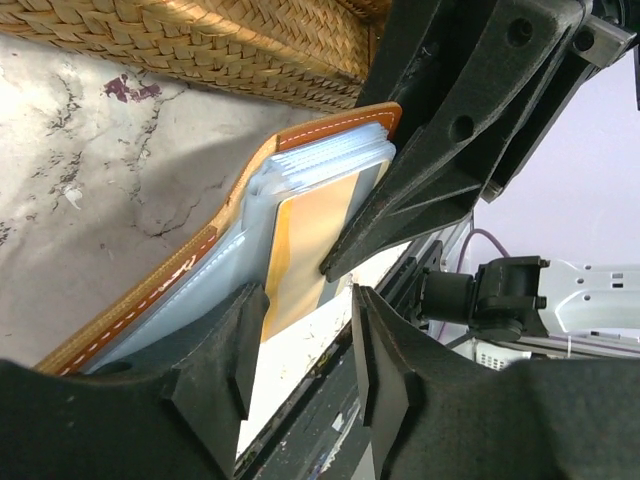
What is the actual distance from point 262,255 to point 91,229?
74 mm

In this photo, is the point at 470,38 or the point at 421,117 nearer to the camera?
the point at 470,38

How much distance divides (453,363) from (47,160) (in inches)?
5.73

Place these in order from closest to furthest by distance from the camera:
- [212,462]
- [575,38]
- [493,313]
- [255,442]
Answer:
1. [212,462]
2. [575,38]
3. [255,442]
4. [493,313]

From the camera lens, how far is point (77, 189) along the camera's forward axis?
0.476 feet

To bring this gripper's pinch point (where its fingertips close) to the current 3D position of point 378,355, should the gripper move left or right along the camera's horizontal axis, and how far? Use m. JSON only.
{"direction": "right", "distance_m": 0.021}

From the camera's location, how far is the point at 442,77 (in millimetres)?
160

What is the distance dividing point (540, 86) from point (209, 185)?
15.0 centimetres

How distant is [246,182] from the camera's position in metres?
0.112

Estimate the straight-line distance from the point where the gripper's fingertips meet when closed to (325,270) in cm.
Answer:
2.0

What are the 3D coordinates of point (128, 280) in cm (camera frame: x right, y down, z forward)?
(-8.3, 1.5, 16.5)

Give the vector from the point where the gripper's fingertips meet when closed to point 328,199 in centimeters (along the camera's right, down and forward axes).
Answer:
(0.8, -3.4, -1.5)

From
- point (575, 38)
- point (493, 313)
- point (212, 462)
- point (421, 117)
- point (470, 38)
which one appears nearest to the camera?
point (212, 462)

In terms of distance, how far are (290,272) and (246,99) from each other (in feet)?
0.387

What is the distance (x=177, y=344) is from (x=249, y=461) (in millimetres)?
203

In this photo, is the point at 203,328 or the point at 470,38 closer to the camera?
the point at 203,328

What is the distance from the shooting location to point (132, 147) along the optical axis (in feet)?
0.533

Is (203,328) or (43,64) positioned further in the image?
(43,64)

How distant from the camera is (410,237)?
0.182 m

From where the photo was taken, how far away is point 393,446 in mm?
80

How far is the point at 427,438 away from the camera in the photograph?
0.189ft

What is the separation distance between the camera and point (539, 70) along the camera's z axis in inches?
4.93

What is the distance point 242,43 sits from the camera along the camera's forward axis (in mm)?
134

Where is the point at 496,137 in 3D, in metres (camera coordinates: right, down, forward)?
(0.067, -0.042, 0.152)

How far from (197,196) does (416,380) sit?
0.159 metres

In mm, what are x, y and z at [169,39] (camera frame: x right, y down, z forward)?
(-48, -65, 122)

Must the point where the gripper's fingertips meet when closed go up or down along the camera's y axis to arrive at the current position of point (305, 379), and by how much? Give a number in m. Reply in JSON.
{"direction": "down", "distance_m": 0.085}
